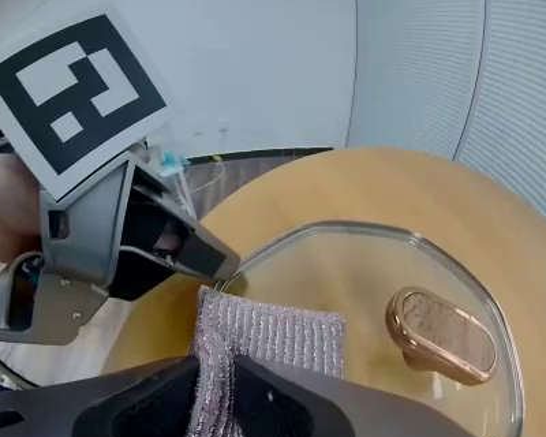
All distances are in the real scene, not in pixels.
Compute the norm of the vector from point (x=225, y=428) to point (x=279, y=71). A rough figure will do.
About 2027 millimetres apart.
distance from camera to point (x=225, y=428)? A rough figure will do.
I'd estimate 74 millimetres.
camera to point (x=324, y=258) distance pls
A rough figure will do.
Around 208 millimetres.
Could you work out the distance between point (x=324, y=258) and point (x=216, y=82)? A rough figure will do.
It comes to 1936 millimetres.
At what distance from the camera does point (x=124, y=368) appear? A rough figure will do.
Maybe 104 millimetres.
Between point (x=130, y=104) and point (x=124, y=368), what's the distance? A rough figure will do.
Estimated: 176 millimetres.
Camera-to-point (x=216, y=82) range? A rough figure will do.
It's about 1629 millimetres away.
